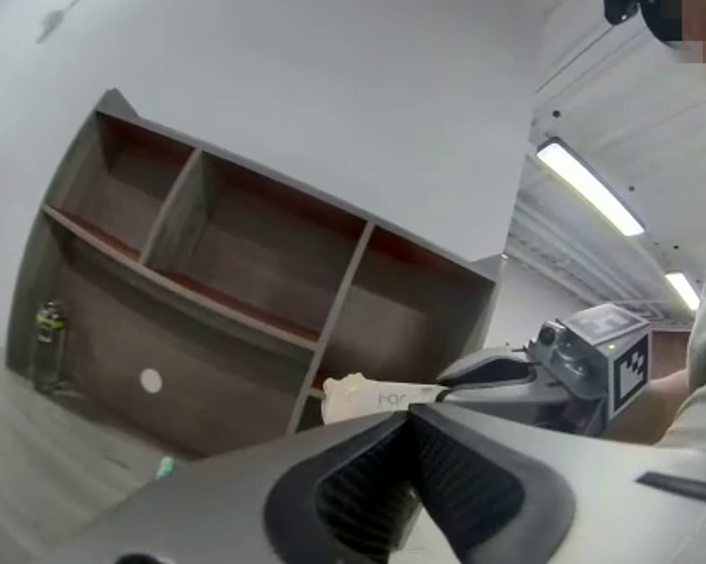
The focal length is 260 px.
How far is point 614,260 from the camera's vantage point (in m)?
2.189

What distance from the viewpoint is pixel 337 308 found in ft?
1.252

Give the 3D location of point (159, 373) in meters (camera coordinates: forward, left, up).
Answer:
(0.440, 0.381, -0.174)

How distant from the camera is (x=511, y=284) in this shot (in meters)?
3.036

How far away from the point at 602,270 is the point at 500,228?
3.266 m

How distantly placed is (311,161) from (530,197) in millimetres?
2474

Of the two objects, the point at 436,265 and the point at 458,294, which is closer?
the point at 436,265

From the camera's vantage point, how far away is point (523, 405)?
0.493 feet

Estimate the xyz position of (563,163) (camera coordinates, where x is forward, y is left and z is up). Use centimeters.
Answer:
(117.7, -125.2, 74.3)

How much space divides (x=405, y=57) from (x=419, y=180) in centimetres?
40.1

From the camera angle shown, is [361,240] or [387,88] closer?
[361,240]

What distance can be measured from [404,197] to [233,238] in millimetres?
365

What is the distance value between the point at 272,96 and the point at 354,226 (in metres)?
0.392

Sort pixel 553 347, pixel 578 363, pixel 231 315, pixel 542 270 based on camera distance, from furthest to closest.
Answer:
pixel 542 270 > pixel 231 315 > pixel 553 347 > pixel 578 363

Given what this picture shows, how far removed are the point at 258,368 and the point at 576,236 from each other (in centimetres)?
320.8

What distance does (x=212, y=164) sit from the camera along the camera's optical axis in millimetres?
407

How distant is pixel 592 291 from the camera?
2.913 m

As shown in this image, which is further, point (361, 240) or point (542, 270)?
point (542, 270)

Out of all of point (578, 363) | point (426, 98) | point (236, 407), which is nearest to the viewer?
point (578, 363)

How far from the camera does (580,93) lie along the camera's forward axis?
3.293 feet

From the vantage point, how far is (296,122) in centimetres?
52.5

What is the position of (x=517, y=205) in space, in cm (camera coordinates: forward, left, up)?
(213.6, -156.8, 75.4)

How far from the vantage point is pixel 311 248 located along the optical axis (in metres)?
0.505
